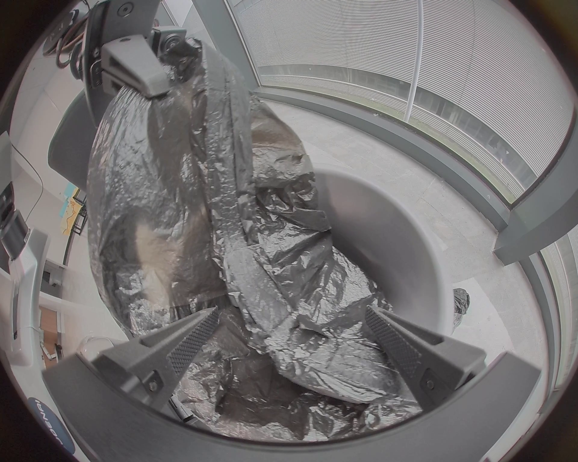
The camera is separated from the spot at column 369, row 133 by 0.45m.
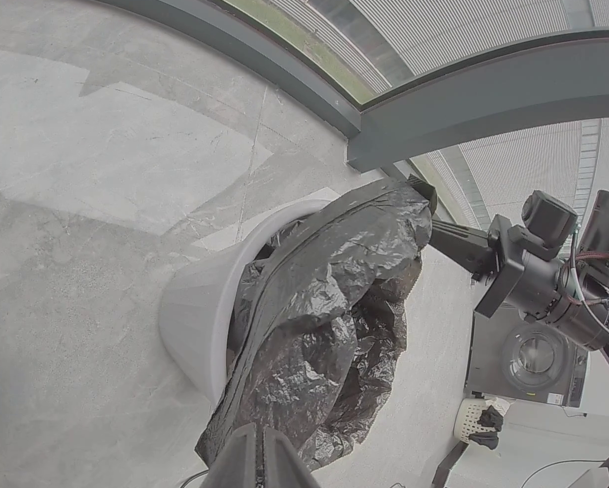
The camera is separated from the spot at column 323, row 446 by 0.17m.
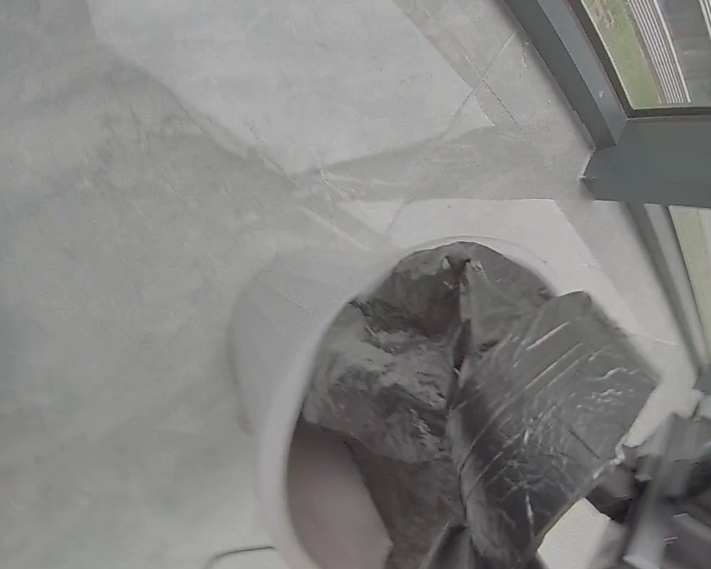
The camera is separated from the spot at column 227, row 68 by 0.32m.
